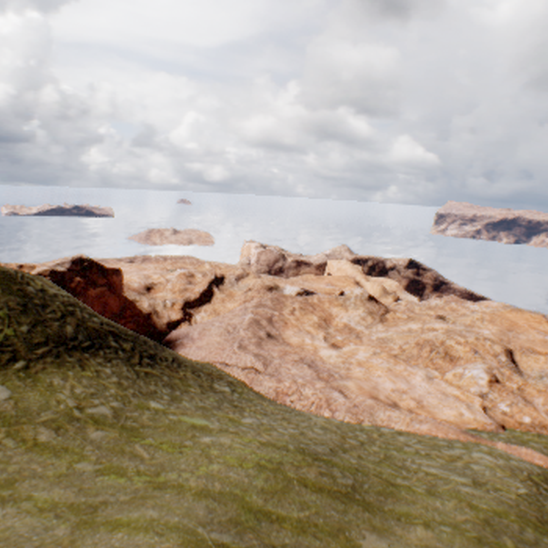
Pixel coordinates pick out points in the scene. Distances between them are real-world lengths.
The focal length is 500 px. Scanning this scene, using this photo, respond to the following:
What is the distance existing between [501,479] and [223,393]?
15.5 metres

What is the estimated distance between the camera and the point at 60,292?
100 feet

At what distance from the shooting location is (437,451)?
27.1m

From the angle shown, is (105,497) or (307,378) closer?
(105,497)

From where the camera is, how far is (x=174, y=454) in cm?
1945

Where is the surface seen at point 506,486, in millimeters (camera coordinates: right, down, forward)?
(9437, 8397, 22588)

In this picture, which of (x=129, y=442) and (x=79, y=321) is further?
(x=79, y=321)

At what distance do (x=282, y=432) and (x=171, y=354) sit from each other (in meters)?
11.9

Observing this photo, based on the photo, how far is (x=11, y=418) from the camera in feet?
64.5

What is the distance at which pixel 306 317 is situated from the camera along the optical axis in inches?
2233

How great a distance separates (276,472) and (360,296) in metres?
45.4

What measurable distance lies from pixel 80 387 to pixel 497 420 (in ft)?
91.7

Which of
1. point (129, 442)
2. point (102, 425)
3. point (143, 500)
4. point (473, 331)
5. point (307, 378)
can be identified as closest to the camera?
point (143, 500)

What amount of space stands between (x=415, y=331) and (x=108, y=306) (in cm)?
3111

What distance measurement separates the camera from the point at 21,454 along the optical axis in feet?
58.1

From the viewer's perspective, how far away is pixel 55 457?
1775 centimetres

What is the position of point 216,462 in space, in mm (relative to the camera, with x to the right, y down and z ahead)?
(-2045, 6424, 18983)

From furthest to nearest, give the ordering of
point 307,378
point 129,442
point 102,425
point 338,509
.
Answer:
point 307,378
point 102,425
point 129,442
point 338,509

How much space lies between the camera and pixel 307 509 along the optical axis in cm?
1637

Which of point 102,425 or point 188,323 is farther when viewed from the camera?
point 188,323

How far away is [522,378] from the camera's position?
44.3 metres

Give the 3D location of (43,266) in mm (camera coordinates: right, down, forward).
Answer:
(-19068, -727, 41311)

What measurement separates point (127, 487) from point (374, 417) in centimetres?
1954
